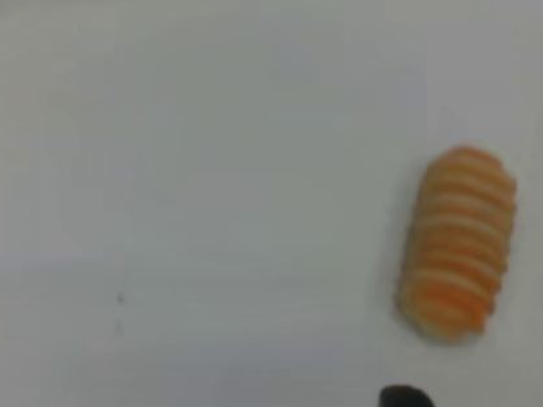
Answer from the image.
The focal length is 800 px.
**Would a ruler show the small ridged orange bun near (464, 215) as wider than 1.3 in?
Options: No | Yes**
Yes

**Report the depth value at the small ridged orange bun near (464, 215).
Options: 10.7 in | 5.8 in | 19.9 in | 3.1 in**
19.9 in

